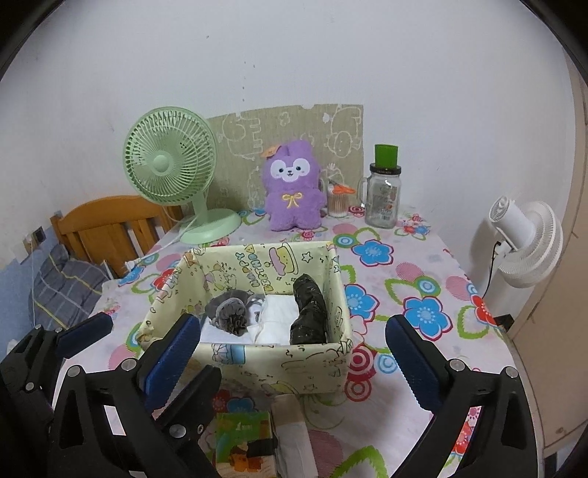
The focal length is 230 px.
As far as I can tell, the yellow cartoon-print fabric box at x=312, y=364 is 16.2 cm from the camera.
The camera's distance to the grey drawstring pouch at x=228, y=313 comes out to 26.1 cm.
The actual distance between the grey drawstring pouch at x=228, y=313 and the yellow cartoon-print fabric box at x=312, y=364 is close to 13.7 cm.
The distance of the spot at x=349, y=388 from the purple plush at x=292, y=188 is about 40.3 cm.
The spot at x=169, y=262 has a depth from the camera of 45.0 cm.
The camera is separated from the purple plush at x=292, y=188 by 48.3 cm.
In this image, the depth of the spot at x=249, y=314 is roughly 28.2 cm.
Comparing the spot at x=242, y=81 with the spot at x=157, y=303, the nearer to the camera is the spot at x=157, y=303.
